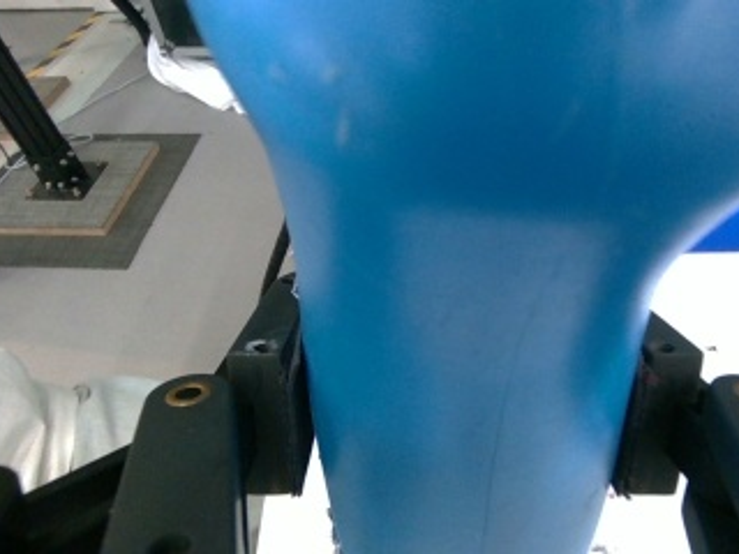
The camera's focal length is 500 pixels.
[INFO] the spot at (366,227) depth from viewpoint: 0.052 m
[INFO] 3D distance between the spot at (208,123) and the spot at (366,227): 1.873 m
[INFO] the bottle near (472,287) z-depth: 0.052 m
